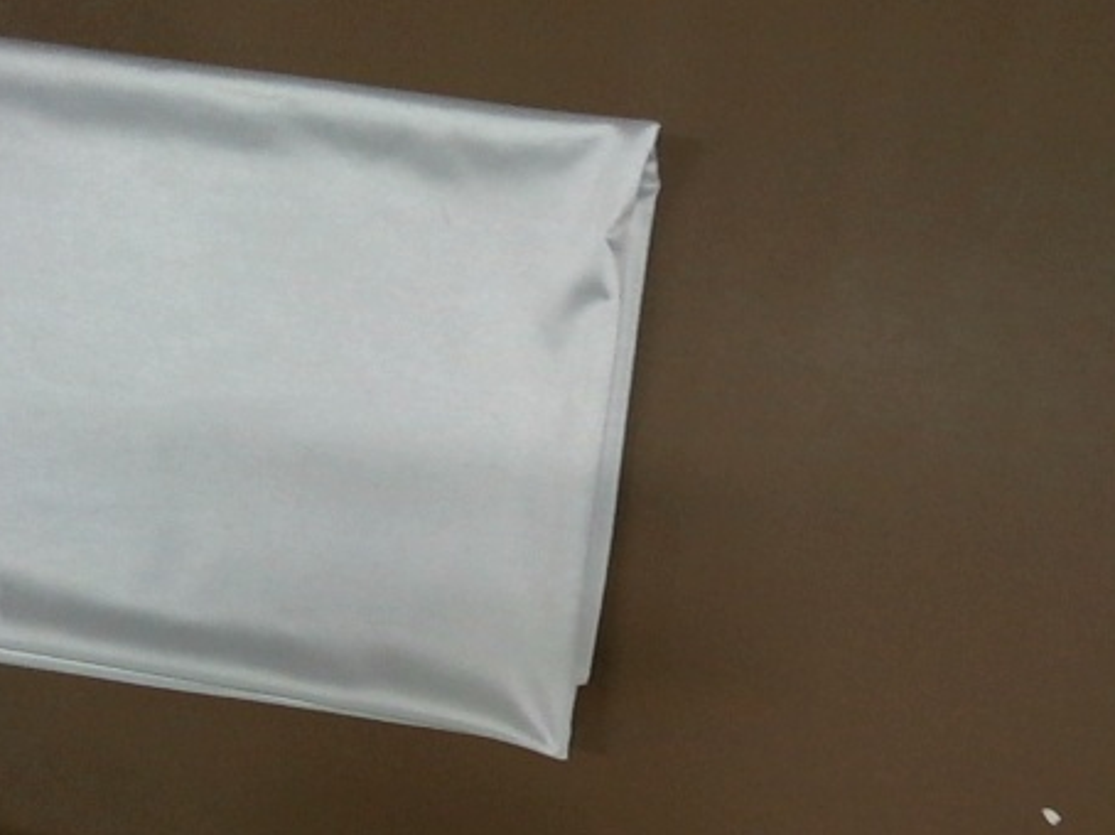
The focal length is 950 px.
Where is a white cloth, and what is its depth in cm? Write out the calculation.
Position in the image: (268, 347)
Edges: (202, 691), (282, 80)
Span in the image = √((282 − 202)² + (691 − 80)²) = 616 px
Physical span ≈ 34.6 cm
Depth = focal length × physical span / span in the image = 950 × 34.6 / 616 = 53.4 cm
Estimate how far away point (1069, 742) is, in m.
0.536
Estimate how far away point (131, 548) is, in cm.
54.5
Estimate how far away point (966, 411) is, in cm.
51.7
